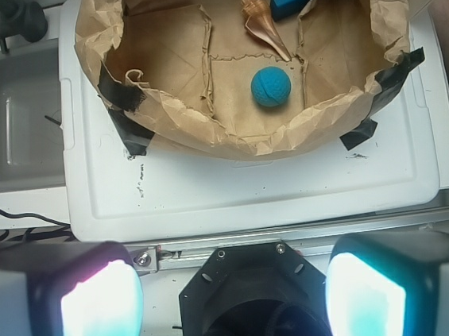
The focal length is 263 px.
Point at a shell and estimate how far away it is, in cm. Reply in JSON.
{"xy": [260, 24], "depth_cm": 27.6}
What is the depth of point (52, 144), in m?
0.296
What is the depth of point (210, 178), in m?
0.279
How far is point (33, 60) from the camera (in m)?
0.303
